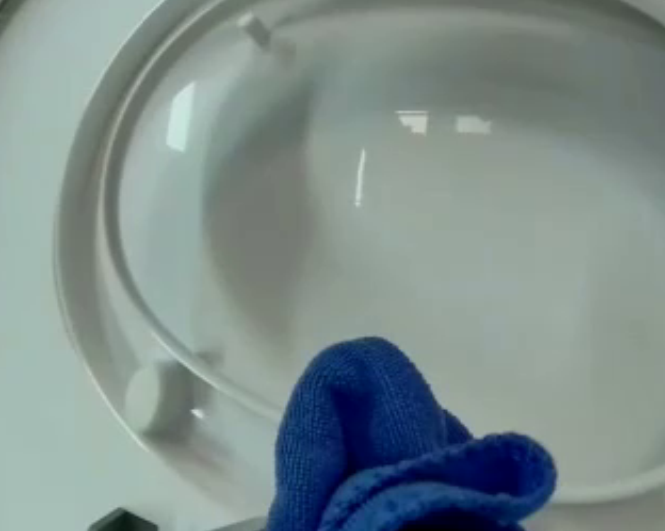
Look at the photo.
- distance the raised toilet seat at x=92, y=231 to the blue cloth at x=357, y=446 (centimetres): 30.9
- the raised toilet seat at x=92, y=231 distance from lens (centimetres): 26.6
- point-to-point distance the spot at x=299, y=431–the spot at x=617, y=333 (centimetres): 18.0
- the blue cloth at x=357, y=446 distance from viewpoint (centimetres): 8.2
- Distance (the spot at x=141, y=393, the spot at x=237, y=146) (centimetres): 18.4
